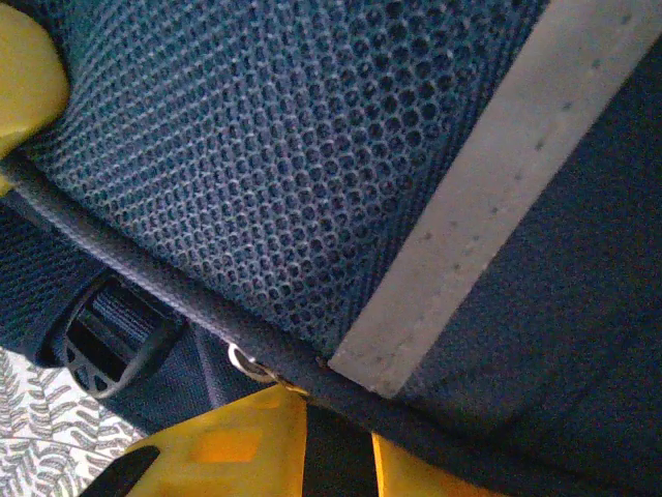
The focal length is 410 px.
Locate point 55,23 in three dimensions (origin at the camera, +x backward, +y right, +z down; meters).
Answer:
(-0.068, -0.047, -0.038)

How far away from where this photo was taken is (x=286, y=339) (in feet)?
0.22

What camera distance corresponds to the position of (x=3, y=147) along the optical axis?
6.3cm

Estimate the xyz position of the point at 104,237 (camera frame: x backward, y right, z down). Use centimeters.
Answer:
(-6.9, -3.9, -0.2)

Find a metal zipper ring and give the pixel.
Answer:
[249, 364]

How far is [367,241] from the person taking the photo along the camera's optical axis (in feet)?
0.20

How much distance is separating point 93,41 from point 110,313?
0.298 feet

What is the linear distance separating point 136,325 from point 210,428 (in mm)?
71

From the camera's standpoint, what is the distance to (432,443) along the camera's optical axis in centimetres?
6.2

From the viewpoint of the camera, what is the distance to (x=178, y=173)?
67mm

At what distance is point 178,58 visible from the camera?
6.3 cm

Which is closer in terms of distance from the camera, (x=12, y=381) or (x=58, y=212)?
(x=58, y=212)

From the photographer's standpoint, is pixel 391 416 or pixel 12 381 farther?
pixel 12 381

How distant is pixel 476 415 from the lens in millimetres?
63

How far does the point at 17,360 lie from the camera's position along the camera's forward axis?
18.4 centimetres

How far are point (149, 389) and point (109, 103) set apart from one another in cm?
9.8
